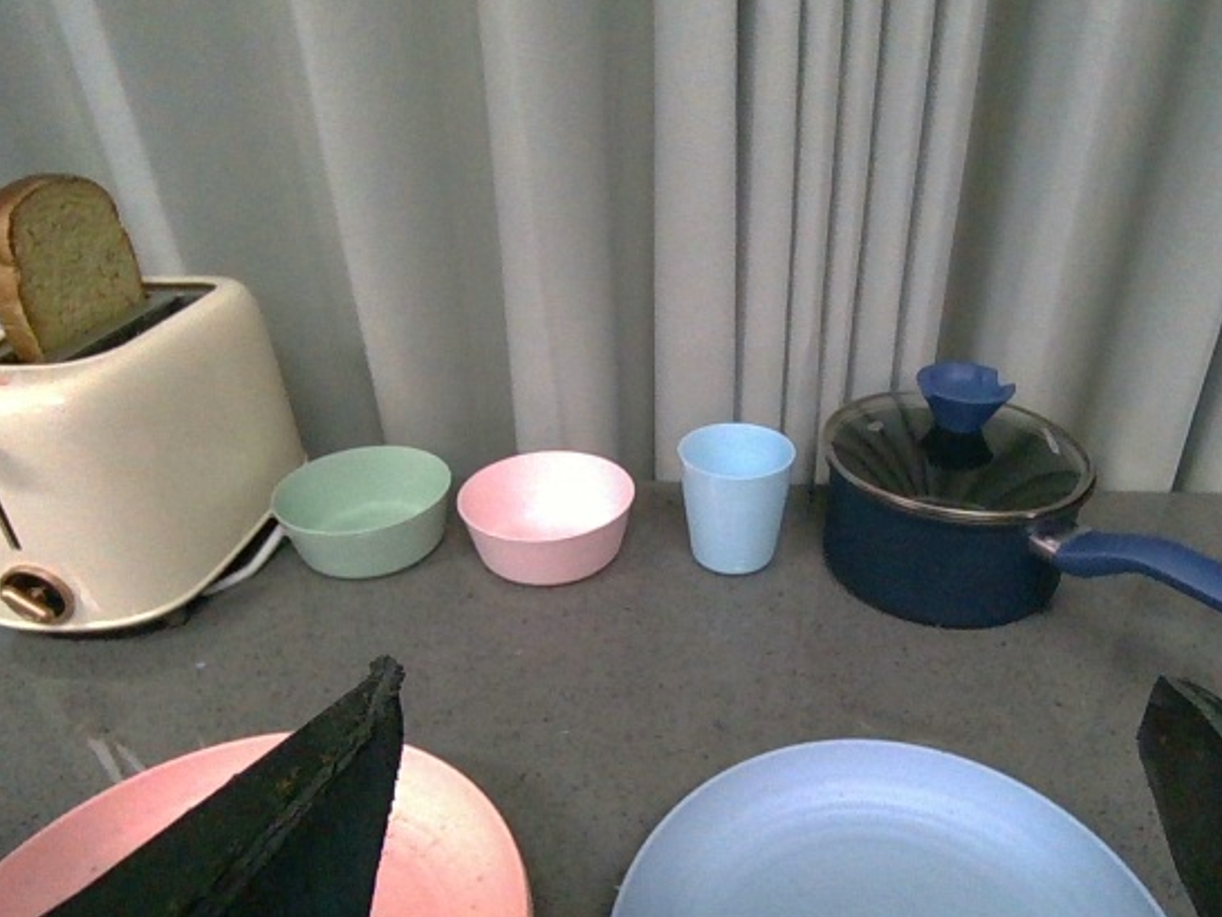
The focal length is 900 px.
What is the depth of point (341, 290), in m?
0.666
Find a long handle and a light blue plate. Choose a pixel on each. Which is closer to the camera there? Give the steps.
Long handle: pixel (1086, 552), depth: about 49.6 cm
Light blue plate: pixel (841, 884), depth: about 39.1 cm
Depths: 39.1 < 49.6
Closer to the camera: light blue plate
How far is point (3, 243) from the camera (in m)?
0.488
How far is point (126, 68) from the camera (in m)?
0.555
